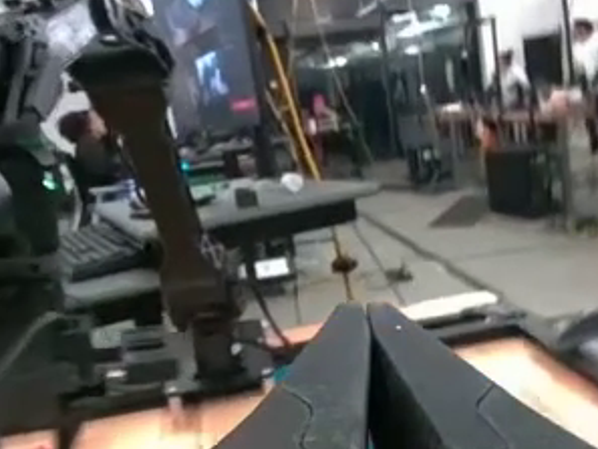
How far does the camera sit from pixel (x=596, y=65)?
In camera coordinates, pixel (x=596, y=65) has a depth of 166.3 in.
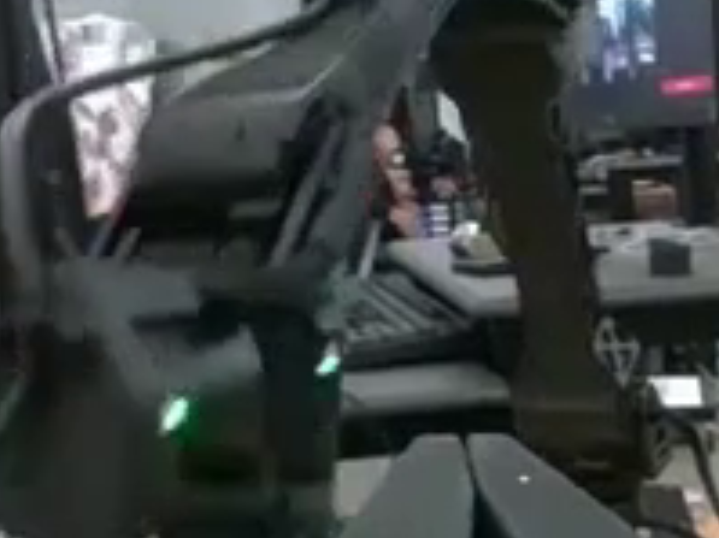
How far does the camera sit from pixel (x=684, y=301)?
In camera coordinates, pixel (x=684, y=301) has a depth of 41.8 in.
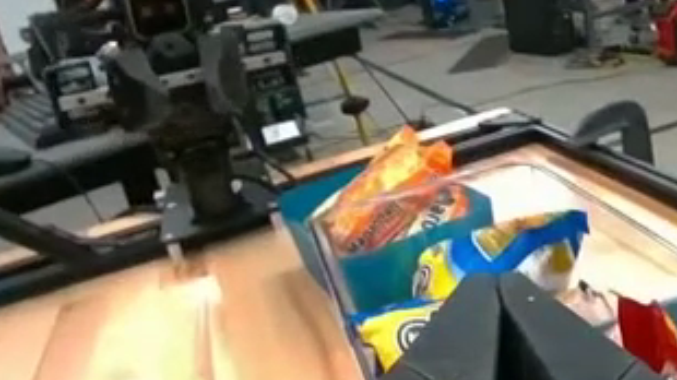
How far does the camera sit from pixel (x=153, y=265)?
In camera coordinates, pixel (x=153, y=265) has a depth of 29.0 in.
